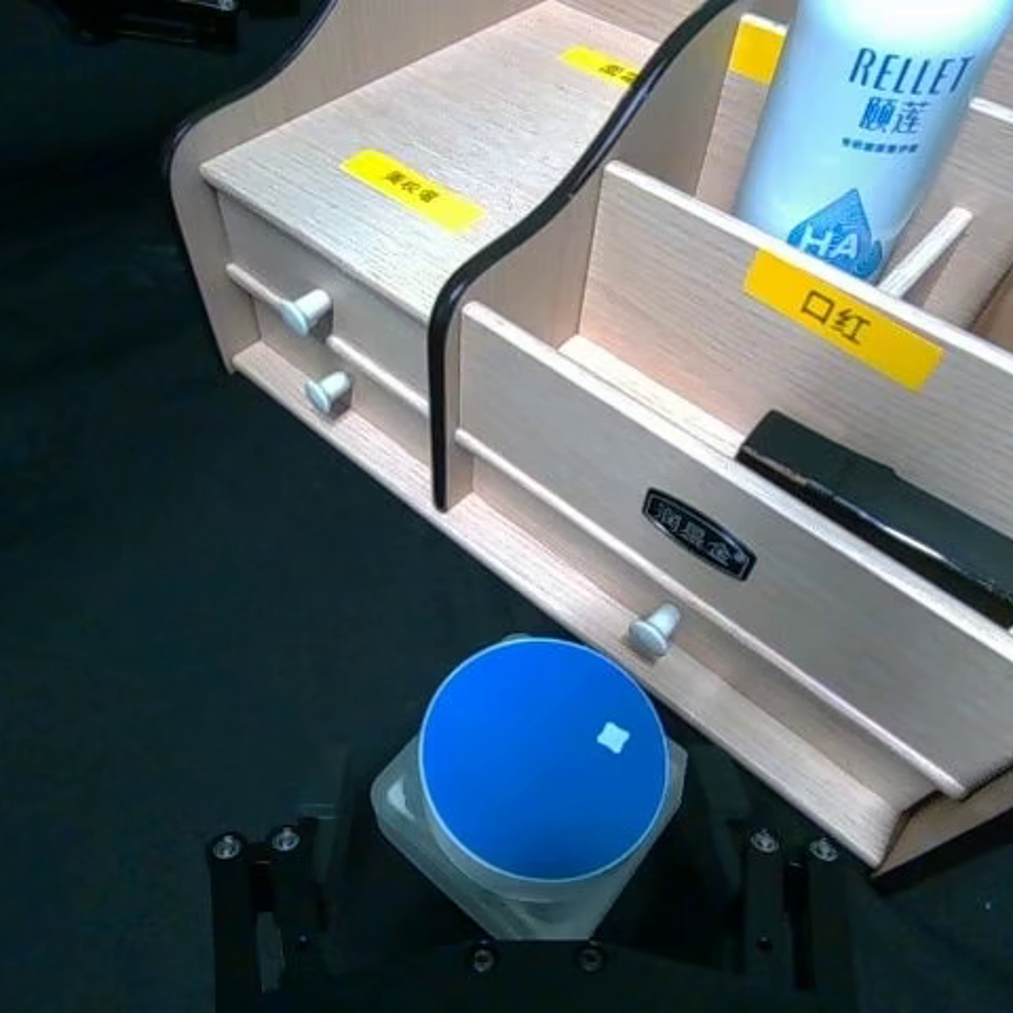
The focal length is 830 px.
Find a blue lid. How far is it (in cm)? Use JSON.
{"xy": [543, 748], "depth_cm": 17.9}
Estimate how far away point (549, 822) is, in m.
0.169
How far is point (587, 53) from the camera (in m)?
0.305
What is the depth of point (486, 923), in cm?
19.0
